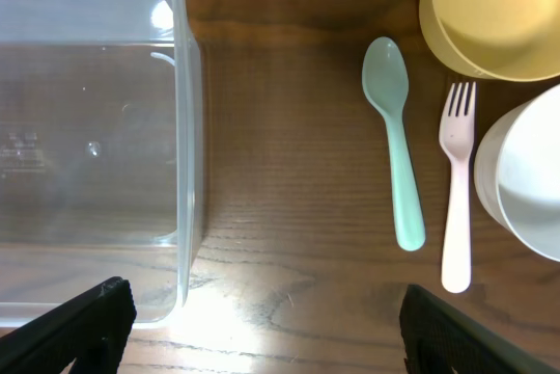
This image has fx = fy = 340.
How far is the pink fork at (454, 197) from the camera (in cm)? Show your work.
Physical size ≈ 16.2 cm
Edge pixels: (452, 292), (458, 82)
Apparent size = √((458 - 452)² + (292 - 82)²) = 210 px
Distance from the camera = focal length × physical size / apparent size = 340 × 16.2 / 210 = 26.2 cm
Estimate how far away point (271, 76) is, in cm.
25.5
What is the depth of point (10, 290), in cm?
27.9
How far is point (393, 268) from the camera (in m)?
0.269
